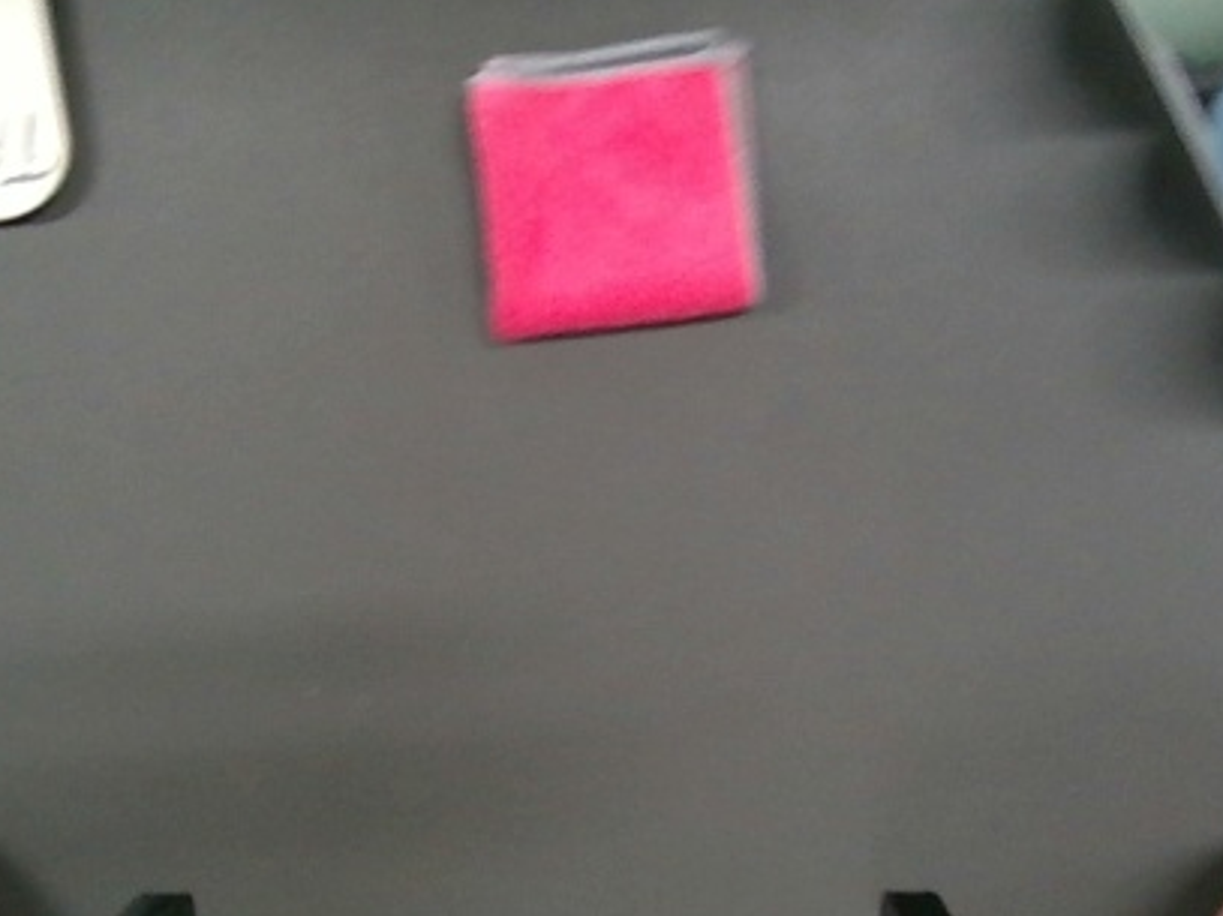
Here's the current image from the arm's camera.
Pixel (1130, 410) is 0.0 cm above the table.
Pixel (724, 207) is 2.3 cm above the table.
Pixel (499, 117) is 2.3 cm above the table.
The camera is 54.7 cm above the table.
